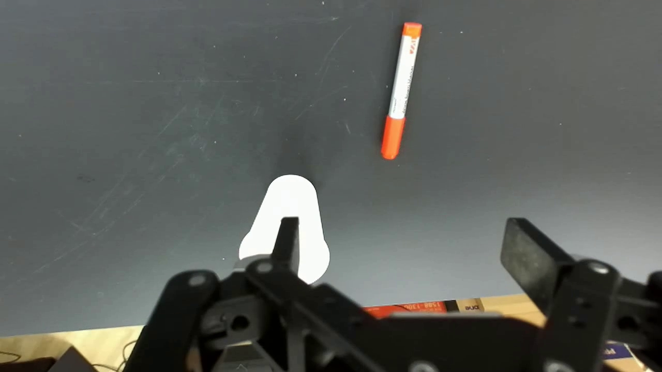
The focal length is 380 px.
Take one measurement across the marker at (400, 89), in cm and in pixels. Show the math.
Actual span ≈ 14.2 cm
Edge pixels: (388, 159), (413, 23)
Span in the image = √((413 − 388)² + (159 − 23)²) = 138 px
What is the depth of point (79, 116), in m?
0.406
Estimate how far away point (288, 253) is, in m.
0.126
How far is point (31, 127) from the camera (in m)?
0.413
